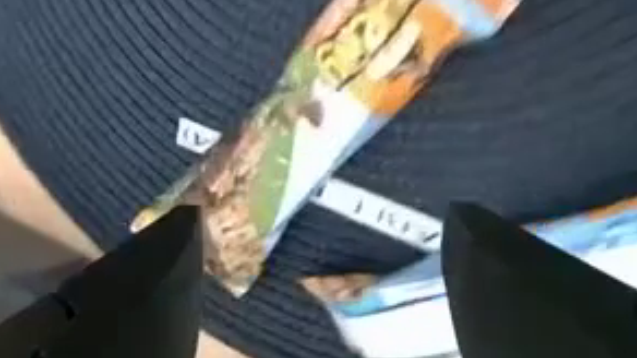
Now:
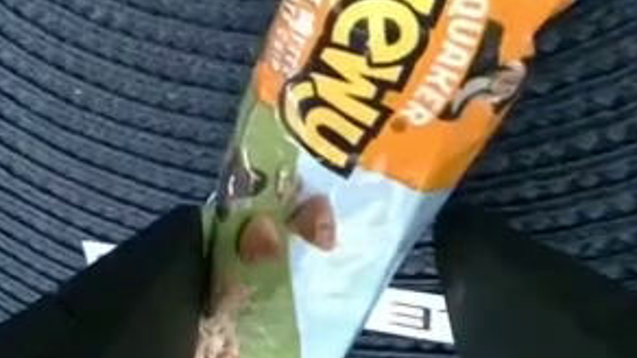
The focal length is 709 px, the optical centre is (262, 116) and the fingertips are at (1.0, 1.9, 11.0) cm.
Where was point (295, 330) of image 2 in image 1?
[287, 170]
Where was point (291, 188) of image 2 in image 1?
[306, 94]
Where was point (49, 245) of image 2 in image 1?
[158, 115]
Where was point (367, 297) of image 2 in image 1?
[329, 163]
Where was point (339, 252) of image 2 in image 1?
[321, 132]
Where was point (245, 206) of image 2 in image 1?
[280, 96]
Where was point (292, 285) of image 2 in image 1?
[293, 144]
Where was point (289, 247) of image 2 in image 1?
[297, 123]
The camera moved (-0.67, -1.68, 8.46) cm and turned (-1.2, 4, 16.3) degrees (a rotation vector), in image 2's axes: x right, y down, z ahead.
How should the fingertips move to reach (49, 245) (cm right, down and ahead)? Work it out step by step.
Match in image 1: (158, 115)
Lens distortion: small
With the camera's turn undone = (158, 115) rotated by (1.2, -4, -16.3) degrees = (109, 137)
Disparity in y = 137 - 245 = -108 px
Pixels from centre = 137 - 116 = 21 px
Depth = (focal length * move down - pixels from centre * move ahead) / disparity = (709 * (-1.68) - 21 * 8.46) / (-108) = (-1191.12 - 177.66) / (-108) = -1368.78 / (-108) = 12.7 cm
Right of the camera = (x - centre x) * depth / focal length = (49 - 262) * 12.7 / 709 = -3.8 cm
Down from the camera = (y - centre y) * depth / focal length = (245 - 116) * 12.7 / 709 = 2.3 cm
Offset = (right, down, depth) - fingertips = (-3.8, 2.3, 12.7) - (1.0, 1.9, 11.0) = (-4.8, 0.4, 1.7) cm
Would the fingertips close on that exact spot? maybe
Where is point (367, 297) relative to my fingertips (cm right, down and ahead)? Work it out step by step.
Match in image 1: (329, 163)
Lens distortion: small
With the camera's turn undone = (329, 163) rotated by (1.2, -4, -16.3) degrees = (288, 135)
Disparity in y = 135 - 297 = -162 px
Pixels from centre = 135 - 116 = 19 px
Depth = (focal length * move down - pixels from centre * move ahead) / disparity = (709 * (-1.68) - 19 * 8.46) / (-162) = (-1191.12 - 160.74) / (-162) = -1351.86 / (-162) = 8.3 cm
Right of the camera = (x - centre x) * depth / focal length = (367 - 262) * 8.3 / 709 = 1.2 cm
Down from the camera = (y - centre y) * depth / focal length = (297 - 116) * 8.3 / 709 = 2.1 cm
Offset = (right, down, depth) - fingertips = (1.2, 2.1, 8.3) - (1.0, 1.9, 11.0) = (0.2, 0.2, -2.7) cm
Would the fingertips close on that exact spot? maybe
